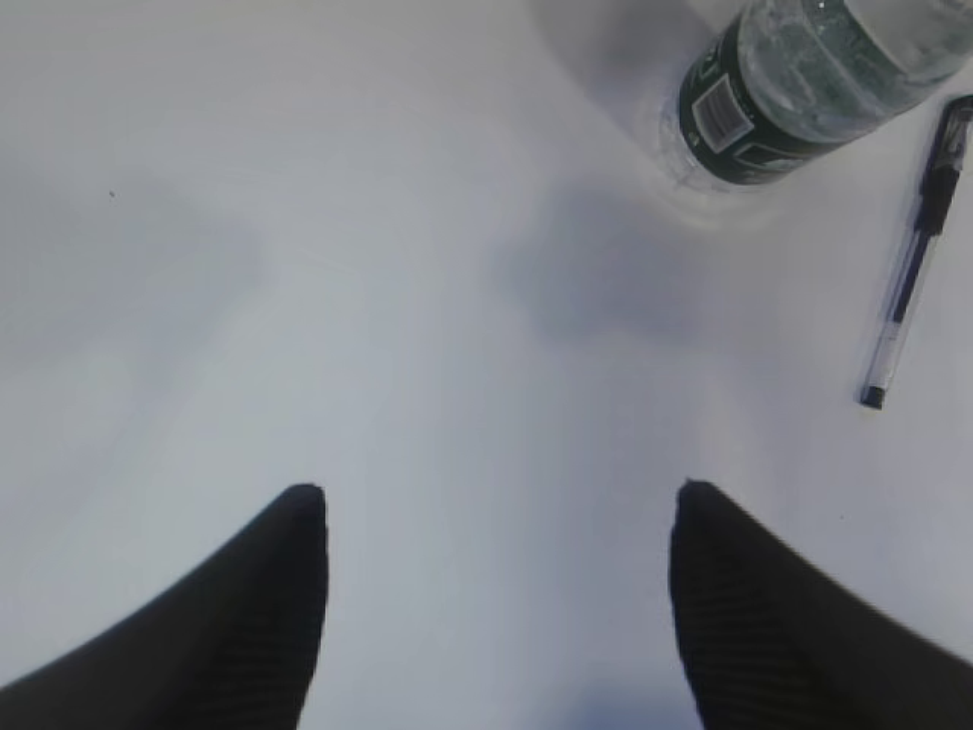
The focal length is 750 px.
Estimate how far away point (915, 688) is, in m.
0.07
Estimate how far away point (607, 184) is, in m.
0.32
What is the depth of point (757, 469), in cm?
32.2
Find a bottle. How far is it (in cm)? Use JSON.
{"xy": [801, 76], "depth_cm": 22.3}
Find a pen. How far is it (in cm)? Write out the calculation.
Position in the image: (944, 168)
Edges: (873, 409), (965, 96)
Size in the image = √((965 - 873)² + (409 - 96)²) = 326 px
Physical size ≈ 14.8 cm
Distance from the camera = focal length · physical size / size in the image = 750 · 14.8 / 326 = 34.0 cm
